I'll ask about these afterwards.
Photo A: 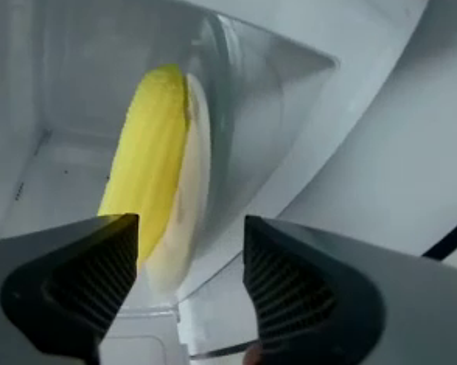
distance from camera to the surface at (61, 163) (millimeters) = 316
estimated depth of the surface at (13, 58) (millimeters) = 188
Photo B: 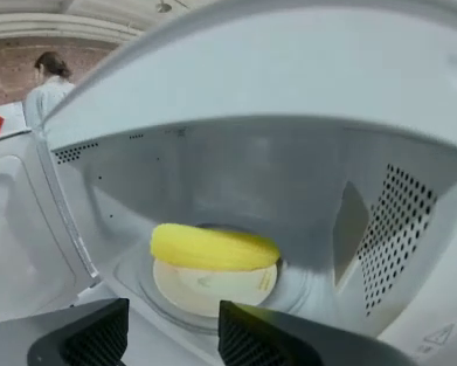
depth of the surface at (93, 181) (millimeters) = 179
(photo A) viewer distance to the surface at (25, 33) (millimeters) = 192
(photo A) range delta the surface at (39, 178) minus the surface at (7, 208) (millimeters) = 50
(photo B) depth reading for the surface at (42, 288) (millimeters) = 110
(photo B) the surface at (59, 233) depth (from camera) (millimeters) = 137
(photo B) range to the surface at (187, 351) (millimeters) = 131
